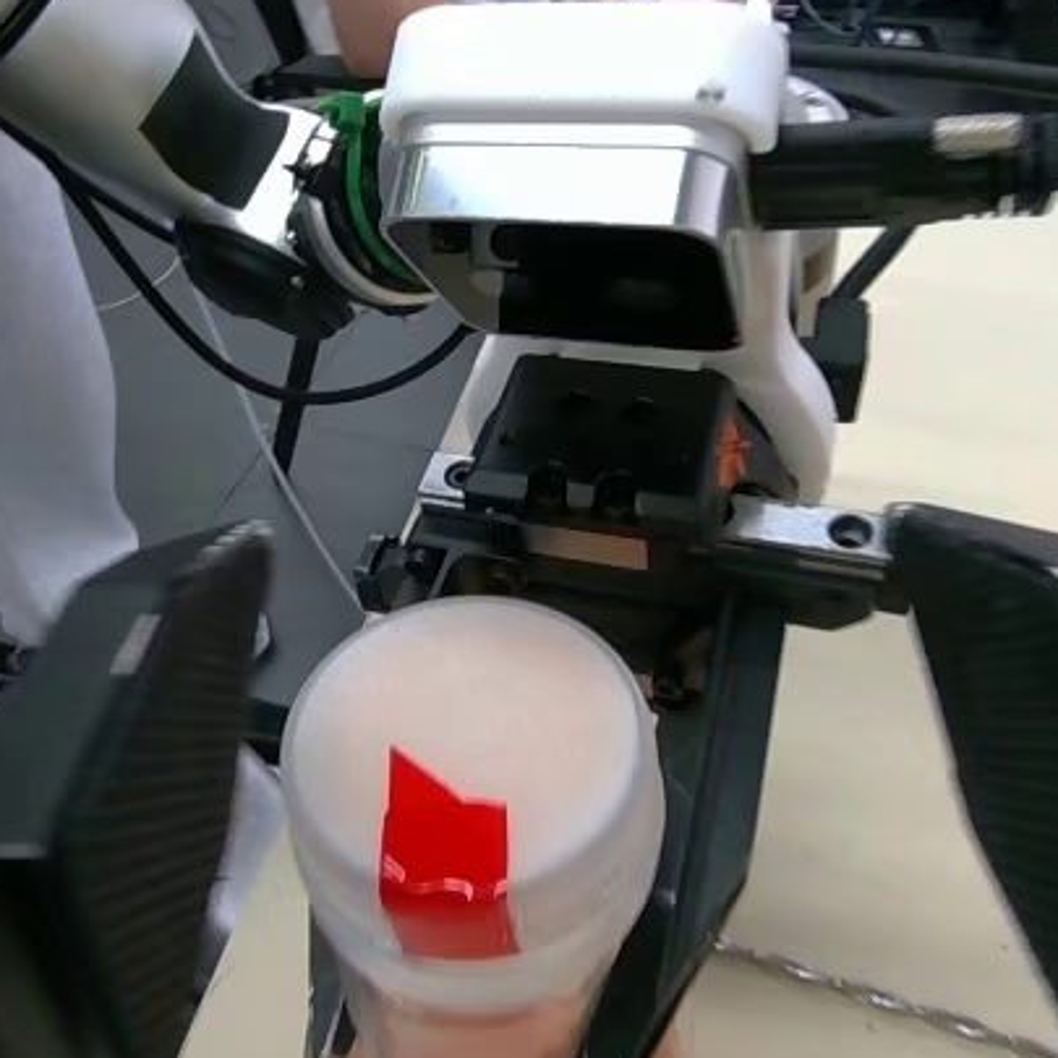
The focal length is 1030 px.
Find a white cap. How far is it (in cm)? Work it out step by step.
Pixel: (513, 709)
Endpoints: (442, 603), (510, 1007)
Apparent size = sqrt((510 - 442)^2 + (1007 - 603)^2) = 410 px
Physical size: about 4.2 cm
Depth = focal length * physical size / apparent size = 1030 * 4.2 / 410 = 10.6 cm
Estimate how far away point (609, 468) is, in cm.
14.9
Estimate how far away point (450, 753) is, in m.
0.102
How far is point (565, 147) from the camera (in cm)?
11.4
